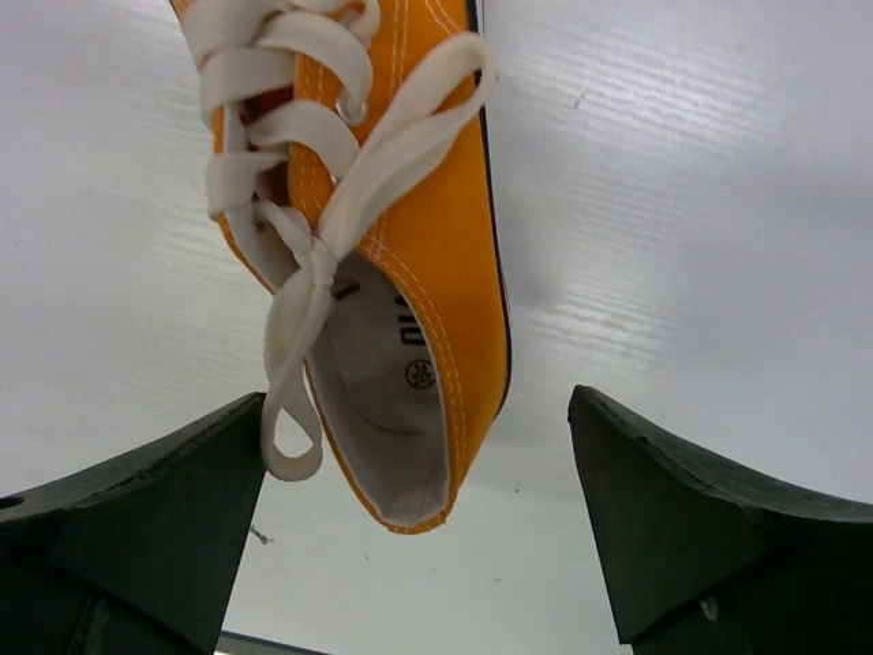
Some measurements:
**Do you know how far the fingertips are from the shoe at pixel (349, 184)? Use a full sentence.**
The gap between the jaw tips and the shoe at pixel (349, 184) is about 6.1 cm.

